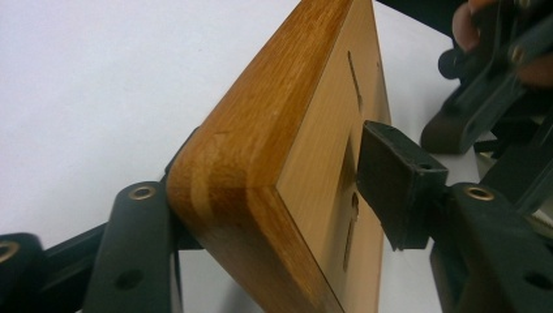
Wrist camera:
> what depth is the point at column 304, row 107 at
71 mm
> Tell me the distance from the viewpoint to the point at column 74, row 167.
146 mm
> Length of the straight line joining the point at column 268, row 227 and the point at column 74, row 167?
135 mm
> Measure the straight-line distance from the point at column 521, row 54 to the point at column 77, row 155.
216 mm
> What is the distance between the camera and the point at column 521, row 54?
119 mm
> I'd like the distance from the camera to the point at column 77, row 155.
150 mm
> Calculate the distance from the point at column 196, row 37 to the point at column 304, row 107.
212 mm
